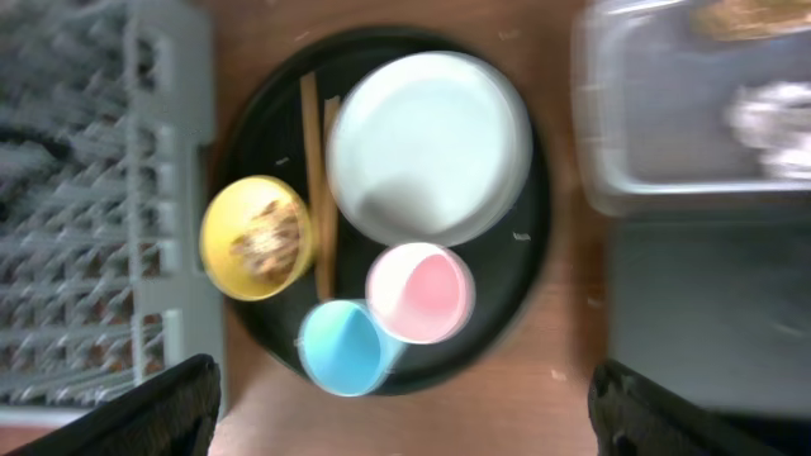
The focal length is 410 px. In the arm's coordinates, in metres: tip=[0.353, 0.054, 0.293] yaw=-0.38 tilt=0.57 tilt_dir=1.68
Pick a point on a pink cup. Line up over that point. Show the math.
Pink cup: pixel (421, 290)
Going straight down, the gripper lands at: (494, 286)
Offset right in the picture ≈ -0.057 m
Offset up in the picture ≈ -0.001 m
Picture right, in the arm's axes = (cos(yaw), sin(yaw)) = (cos(-0.38), sin(-0.38)) = (0.929, -0.371)
Picture up, in the arm's axes = (-sin(yaw), cos(yaw)) = (0.371, 0.929)
Move = offset right × picture right + offset up × picture up = -0.057 × (0.929, -0.371) + (-0.001) × (0.371, 0.929) = (-0.053, 0.020) m
New position = tip + move = (0.353, 0.054) + (-0.053, 0.020) = (0.300, 0.074) m
Length of the move = √((-0.053)² + 0.020²) = 0.057 m
Lined up before moving (within 0.02 m)? 0.057 ≥ 0.02, so no
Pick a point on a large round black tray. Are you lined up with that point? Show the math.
Large round black tray: pixel (502, 255)
Going straight down, the gripper lands at: (494, 286)
Offset right in the picture ≈ 0.007 m
Offset up in the picture ≈ 0.029 m
Picture right, in the arm's axes = (cos(yaw), sin(yaw)) = (cos(-0.38), sin(-0.38)) = (0.929, -0.371)
Picture up, in the arm's axes = (-sin(yaw), cos(yaw)) = (0.371, 0.929)
Move = offset right × picture right + offset up × picture up = 0.007 × (0.929, -0.371) + 0.029 × (0.371, 0.929) = (0.017, 0.024) m
New position = tip + move = (0.353, 0.054) + (0.017, 0.024) = (0.370, 0.078) m
Length of the move = √(0.017² + 0.024²) = 0.029 m
Lined up (within 0.02 m)? 0.029 ≥ 0.02, so no
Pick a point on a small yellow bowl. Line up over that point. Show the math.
Small yellow bowl: pixel (246, 196)
Going straight down, the gripper lands at: (494, 286)
Offset right in the picture ≈ -0.253 m
Offset up in the picture ≈ 0.088 m
Picture right, in the arm's axes = (cos(yaw), sin(yaw)) = (cos(-0.38), sin(-0.38)) = (0.929, -0.371)
Picture up, in the arm's axes = (-sin(yaw), cos(yaw)) = (0.371, 0.929)
Move = offset right × picture right + offset up × picture up = -0.253 × (0.929, -0.371) + 0.088 × (0.371, 0.929) = (-0.202, 0.176) m
New position = tip + move = (0.353, 0.054) + (-0.202, 0.176) = (0.151, 0.230) m
Length of the move = √((-0.202)² + 0.176²) = 0.268 m
Lined up before moving (within 0.02 m)? 0.268 ≥ 0.02, so no
